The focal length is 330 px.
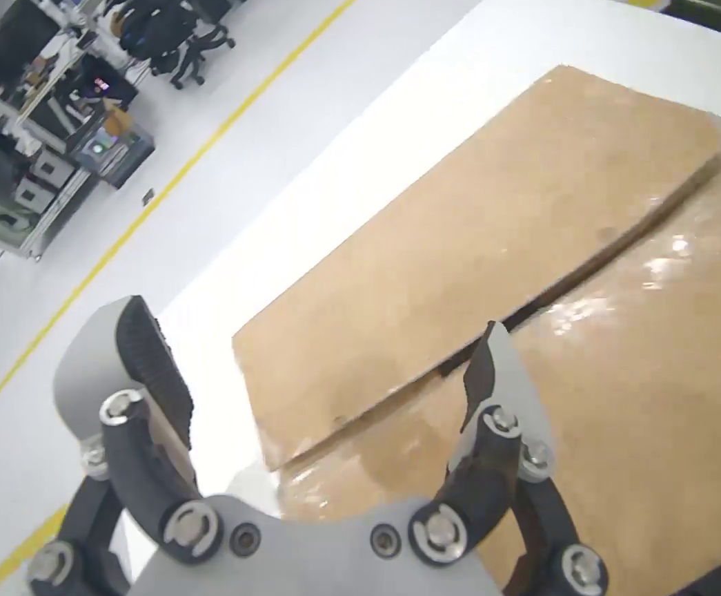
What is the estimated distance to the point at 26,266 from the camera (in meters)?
2.69

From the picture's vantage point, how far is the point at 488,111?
1.450ft

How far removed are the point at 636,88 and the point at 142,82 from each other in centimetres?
423.2

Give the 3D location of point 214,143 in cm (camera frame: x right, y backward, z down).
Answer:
(-90.9, -197.9, -97.5)

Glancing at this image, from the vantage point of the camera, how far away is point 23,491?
1.49 metres

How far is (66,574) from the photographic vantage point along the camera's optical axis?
0.05 meters

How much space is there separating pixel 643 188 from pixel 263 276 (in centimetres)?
44.1

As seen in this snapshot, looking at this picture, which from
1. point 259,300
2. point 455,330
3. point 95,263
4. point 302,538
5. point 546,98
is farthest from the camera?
point 95,263

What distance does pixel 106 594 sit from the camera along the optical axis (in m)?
0.05

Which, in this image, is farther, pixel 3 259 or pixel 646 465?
pixel 3 259

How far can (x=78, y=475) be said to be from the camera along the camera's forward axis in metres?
1.36

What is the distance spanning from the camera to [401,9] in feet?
5.58

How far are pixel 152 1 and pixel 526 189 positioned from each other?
3111 mm

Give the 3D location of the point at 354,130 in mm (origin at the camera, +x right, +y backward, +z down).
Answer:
(-10, -531, -267)

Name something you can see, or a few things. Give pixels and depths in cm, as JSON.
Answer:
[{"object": "box", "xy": [510, 237], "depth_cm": 19.2}]

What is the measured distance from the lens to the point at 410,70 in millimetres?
528

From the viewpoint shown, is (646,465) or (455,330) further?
(455,330)

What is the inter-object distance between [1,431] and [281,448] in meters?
3.03
